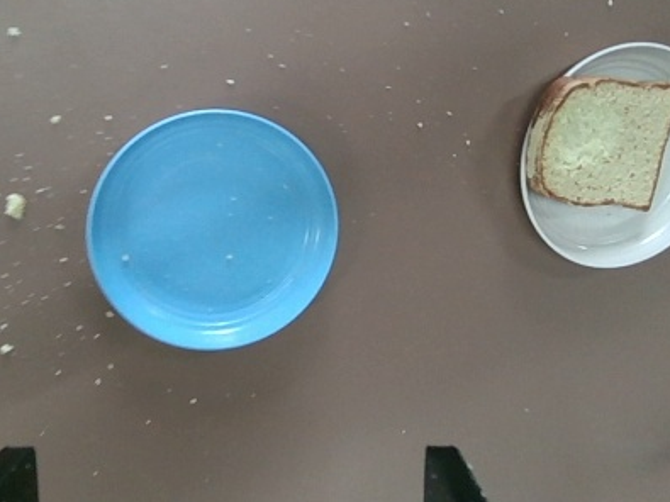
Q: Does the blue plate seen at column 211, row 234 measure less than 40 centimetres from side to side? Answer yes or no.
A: yes
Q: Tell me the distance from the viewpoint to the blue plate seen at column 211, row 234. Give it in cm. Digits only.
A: 53.8
